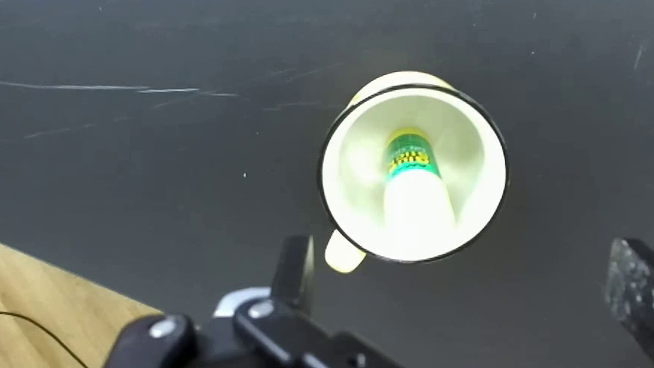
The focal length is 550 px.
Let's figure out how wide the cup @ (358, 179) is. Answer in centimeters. Approximately 9.4 cm
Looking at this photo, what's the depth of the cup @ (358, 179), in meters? Approximately 0.297 m
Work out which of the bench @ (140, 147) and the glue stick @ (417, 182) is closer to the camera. The glue stick
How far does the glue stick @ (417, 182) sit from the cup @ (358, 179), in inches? Approximately 1.7 in
